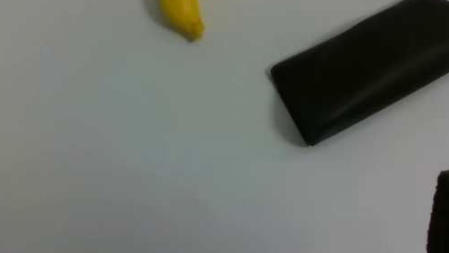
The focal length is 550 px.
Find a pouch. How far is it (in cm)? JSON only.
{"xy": [334, 84], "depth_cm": 40.3}
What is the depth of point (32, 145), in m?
0.41
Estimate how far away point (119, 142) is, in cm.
40.8
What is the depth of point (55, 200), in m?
0.39
